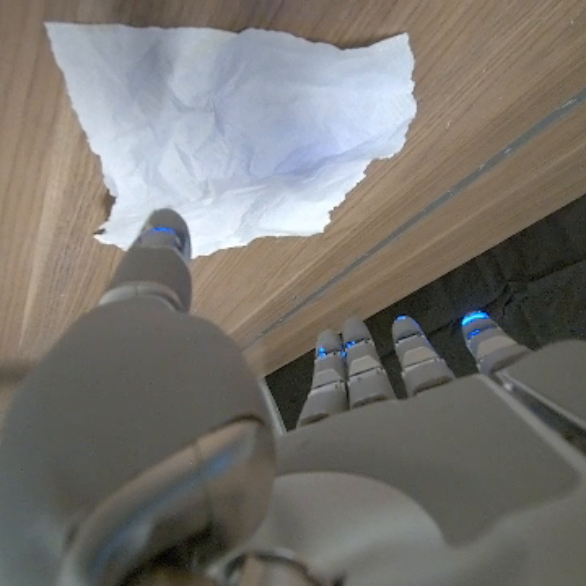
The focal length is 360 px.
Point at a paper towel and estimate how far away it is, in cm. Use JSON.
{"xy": [241, 122], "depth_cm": 21.9}
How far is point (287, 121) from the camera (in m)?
0.22
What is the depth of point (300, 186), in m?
0.28
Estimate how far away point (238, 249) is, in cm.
36.0
